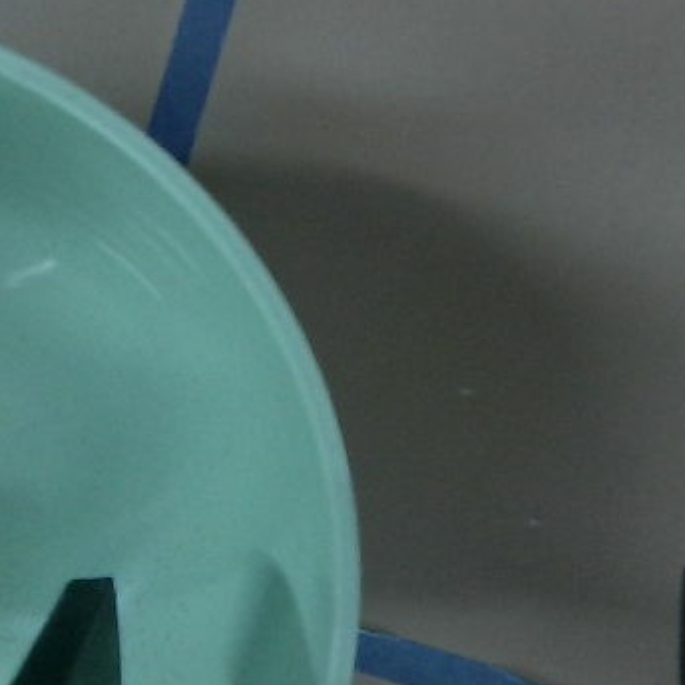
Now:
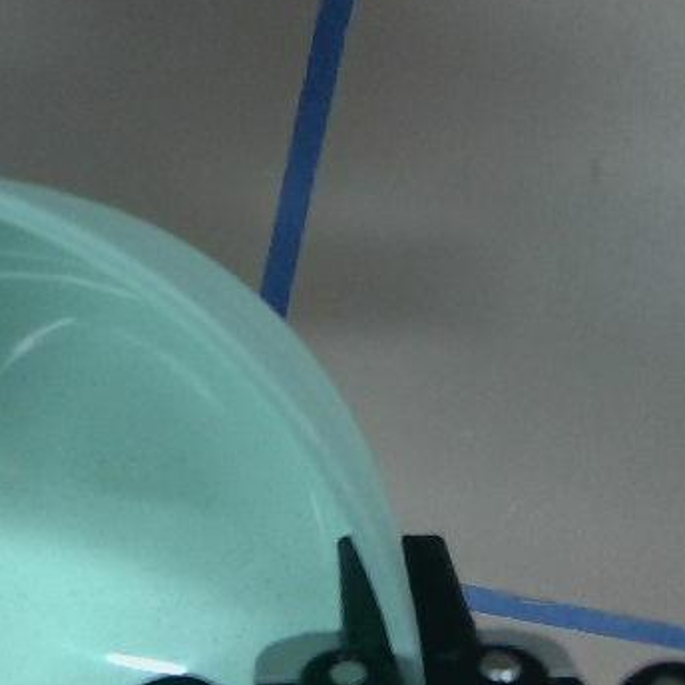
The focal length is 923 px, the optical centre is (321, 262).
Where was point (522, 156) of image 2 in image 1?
out of view
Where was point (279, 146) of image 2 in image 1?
out of view
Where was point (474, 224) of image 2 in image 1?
[495, 37]
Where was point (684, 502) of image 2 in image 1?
out of view
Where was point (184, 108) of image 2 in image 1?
out of view
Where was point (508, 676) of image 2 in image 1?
on the gripper
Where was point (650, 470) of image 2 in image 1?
out of view
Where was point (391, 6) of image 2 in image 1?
out of view
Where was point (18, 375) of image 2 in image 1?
out of view
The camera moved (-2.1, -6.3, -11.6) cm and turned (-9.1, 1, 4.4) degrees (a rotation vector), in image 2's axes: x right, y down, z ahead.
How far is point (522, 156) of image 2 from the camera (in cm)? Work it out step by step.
In image 1: out of view, so can't triangulate
Depth ≈ 28.4 cm
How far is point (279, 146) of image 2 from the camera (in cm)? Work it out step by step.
In image 1: out of view, so can't triangulate
Depth ≈ 28.2 cm
